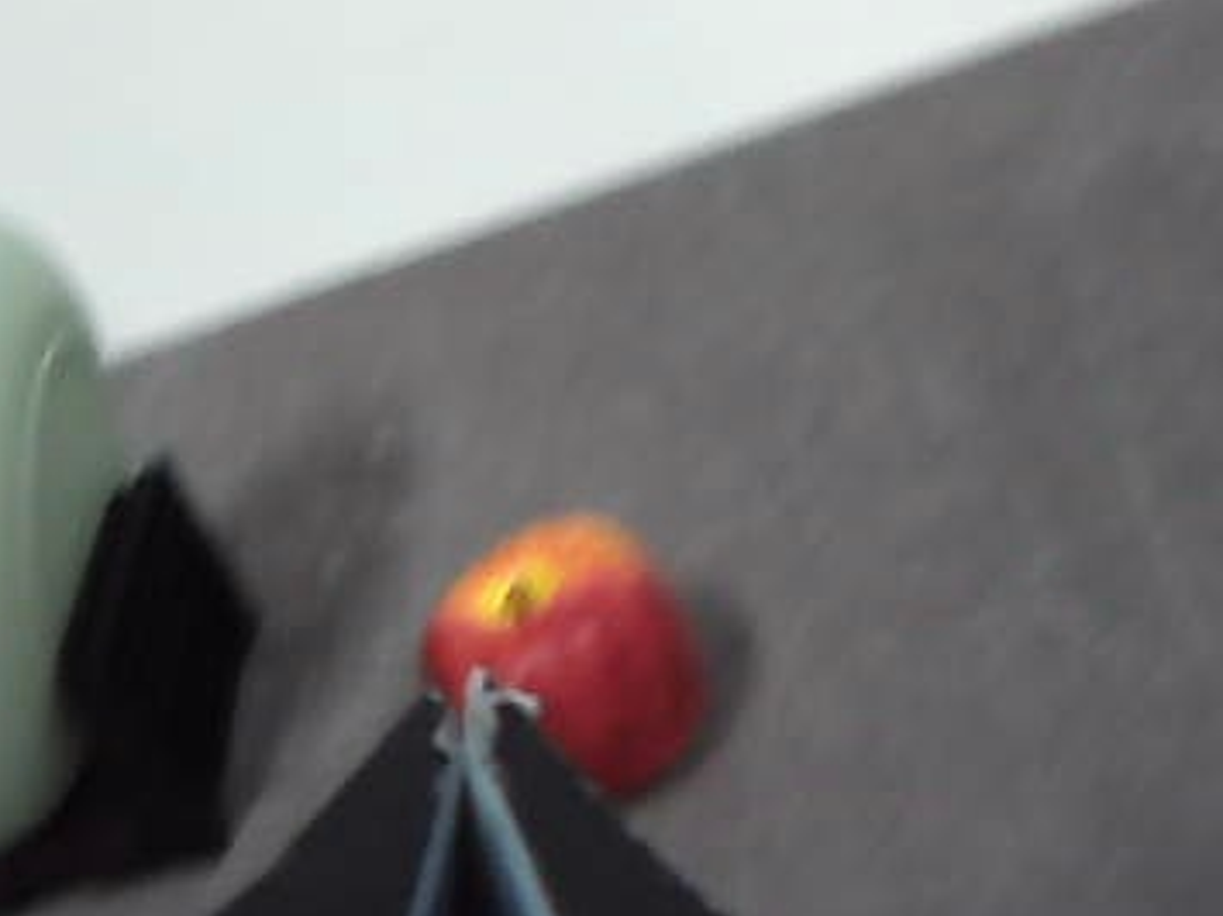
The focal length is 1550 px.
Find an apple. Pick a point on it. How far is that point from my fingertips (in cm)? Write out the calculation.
Where the fingertips would meet: pixel (480, 728), depth ≈ 13.4 cm
Apple: pixel (573, 621), depth ≈ 40.2 cm
Forward = object depth − fingertip depth = 40.2 − 13.4 = 26.8 cm
Right of the fingertips ≈ 2.4 cm
Down from the fingertips ≈ 2.4 cm
Straight-line distance = √(forward² + right² + down²) = √(26.8² + 2.4² + 2.4²) = 27.0 cm
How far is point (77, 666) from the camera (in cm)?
43.5
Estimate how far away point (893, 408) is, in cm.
53.9
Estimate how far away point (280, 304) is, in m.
0.82
